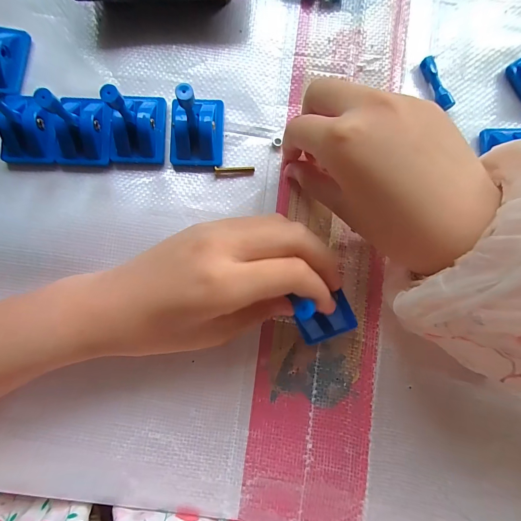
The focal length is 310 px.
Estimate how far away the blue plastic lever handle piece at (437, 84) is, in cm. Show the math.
Edges: (424, 58), (448, 110)
Real span ~ 3.9 cm
Span in the image = sqrt((448 - 424)**2 + (110 - 58)**2) = 57 px
Distance = focal length * real span / span in the image = 310 * 3.9 / 57 = 21.2 cm
